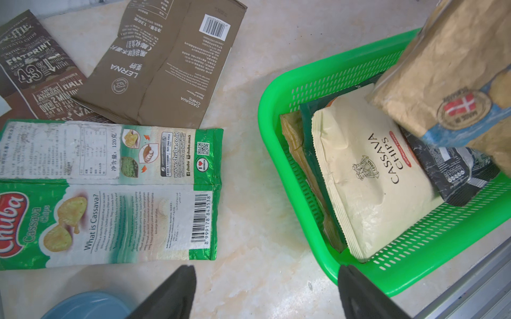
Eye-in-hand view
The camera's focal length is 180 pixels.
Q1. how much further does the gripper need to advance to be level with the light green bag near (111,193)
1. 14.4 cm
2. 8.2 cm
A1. 1

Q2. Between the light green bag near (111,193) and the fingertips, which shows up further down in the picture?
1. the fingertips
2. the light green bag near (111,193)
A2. 1

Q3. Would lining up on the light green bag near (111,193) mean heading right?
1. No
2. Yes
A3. 1

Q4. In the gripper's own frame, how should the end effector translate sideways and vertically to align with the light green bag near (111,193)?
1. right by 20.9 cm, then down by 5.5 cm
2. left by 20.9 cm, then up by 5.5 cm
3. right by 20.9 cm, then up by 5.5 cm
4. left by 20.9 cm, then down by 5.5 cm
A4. 4

